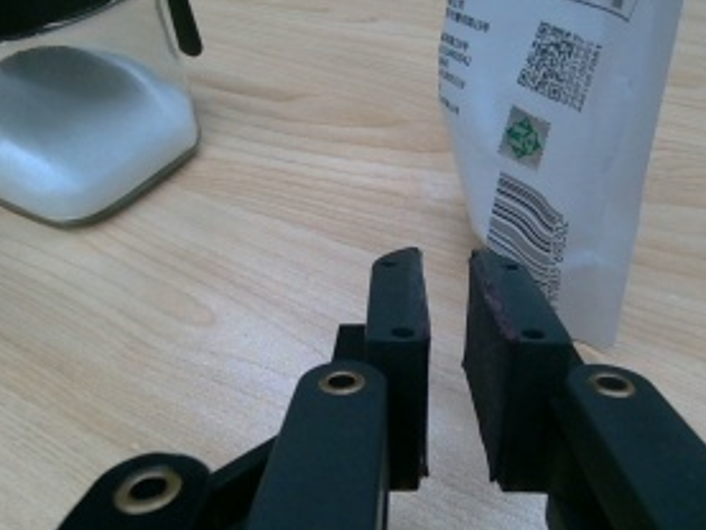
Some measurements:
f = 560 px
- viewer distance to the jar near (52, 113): 176 mm
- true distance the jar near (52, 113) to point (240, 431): 113 mm
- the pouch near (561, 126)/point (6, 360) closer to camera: The pouch near (561, 126)
